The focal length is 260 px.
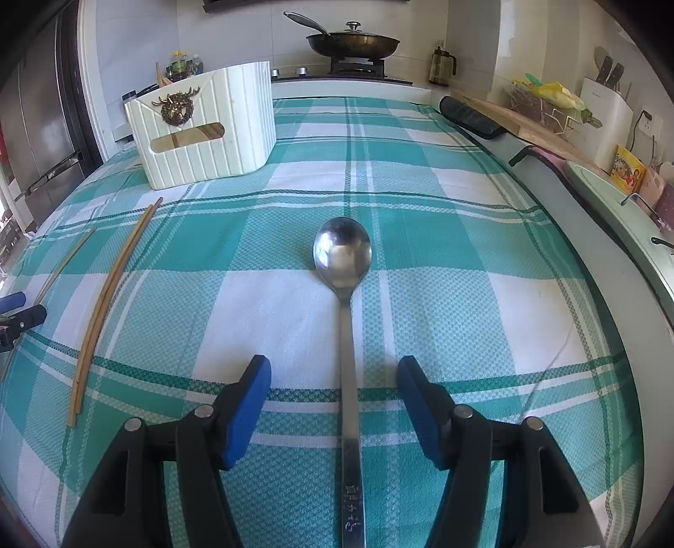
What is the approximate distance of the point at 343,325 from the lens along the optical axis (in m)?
0.136

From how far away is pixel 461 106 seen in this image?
350 millimetres

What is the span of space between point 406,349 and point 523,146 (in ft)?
0.978

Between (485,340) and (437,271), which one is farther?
(437,271)

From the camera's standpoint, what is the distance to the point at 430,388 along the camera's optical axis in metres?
0.089

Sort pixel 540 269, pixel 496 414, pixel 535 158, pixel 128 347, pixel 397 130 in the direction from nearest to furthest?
pixel 496 414, pixel 128 347, pixel 540 269, pixel 535 158, pixel 397 130

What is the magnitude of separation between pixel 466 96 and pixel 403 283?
47.7 centimetres

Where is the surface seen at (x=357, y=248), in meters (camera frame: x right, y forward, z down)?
(0.014, 0.149, -0.025)

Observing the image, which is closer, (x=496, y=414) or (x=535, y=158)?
(x=496, y=414)

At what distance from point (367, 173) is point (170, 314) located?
21.8cm

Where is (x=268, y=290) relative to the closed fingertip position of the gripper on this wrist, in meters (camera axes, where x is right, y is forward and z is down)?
(-0.039, 0.021, -0.037)

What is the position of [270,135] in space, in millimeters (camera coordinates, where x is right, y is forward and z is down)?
(-77, 272, -193)

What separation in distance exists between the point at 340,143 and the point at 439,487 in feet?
1.177

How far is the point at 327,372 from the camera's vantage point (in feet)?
0.393

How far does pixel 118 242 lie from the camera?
18.7cm

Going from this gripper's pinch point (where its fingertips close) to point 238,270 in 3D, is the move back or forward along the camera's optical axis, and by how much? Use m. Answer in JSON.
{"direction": "forward", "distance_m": 0.031}

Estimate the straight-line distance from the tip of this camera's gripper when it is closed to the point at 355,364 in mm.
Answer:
12

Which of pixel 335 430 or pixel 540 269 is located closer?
pixel 335 430

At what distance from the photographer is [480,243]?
0.178 meters

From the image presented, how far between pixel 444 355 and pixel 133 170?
507 mm

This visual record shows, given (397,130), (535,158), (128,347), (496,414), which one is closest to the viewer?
(496,414)

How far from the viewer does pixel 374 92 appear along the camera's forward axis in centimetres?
51.3

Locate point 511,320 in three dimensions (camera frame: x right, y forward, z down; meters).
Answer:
(0.113, 0.134, 0.018)

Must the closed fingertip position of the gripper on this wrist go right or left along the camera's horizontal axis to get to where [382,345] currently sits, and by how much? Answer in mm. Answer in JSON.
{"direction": "right", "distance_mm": 24}

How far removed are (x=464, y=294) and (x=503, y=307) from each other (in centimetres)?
2.9

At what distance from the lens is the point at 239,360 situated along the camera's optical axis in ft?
0.401

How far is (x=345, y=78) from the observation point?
1.813 ft
